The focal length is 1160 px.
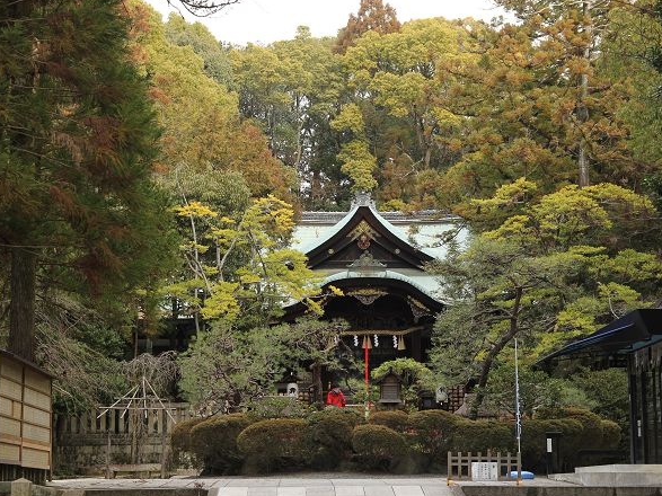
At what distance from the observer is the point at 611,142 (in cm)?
3082

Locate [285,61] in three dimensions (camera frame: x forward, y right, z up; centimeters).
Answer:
(5434, -211, 871)

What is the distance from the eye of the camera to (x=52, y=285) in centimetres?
1683

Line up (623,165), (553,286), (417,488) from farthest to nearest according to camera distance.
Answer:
(623,165), (553,286), (417,488)

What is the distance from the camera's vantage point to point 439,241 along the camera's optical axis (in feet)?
110

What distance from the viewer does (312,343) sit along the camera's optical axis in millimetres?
26477

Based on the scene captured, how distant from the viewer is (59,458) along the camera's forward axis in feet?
87.7

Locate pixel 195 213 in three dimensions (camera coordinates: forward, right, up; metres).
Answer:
(30.05, -3.50, 0.89)

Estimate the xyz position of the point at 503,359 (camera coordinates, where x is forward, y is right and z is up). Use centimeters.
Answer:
(2496, 369, -238)

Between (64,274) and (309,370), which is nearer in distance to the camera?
(64,274)

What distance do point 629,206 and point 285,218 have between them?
8.83 m

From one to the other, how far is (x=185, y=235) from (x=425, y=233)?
8806mm

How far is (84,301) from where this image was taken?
969 inches

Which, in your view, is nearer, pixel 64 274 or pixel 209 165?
pixel 64 274

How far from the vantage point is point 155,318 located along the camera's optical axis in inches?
767

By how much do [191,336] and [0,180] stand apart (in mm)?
20910

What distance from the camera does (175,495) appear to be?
15.1 metres

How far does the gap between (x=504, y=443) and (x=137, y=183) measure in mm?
9713

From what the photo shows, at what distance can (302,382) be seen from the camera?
32.4m

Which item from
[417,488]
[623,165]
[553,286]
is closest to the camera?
[417,488]

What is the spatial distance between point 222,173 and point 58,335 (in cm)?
987

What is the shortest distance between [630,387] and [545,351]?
3.86m

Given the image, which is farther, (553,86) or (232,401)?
(553,86)
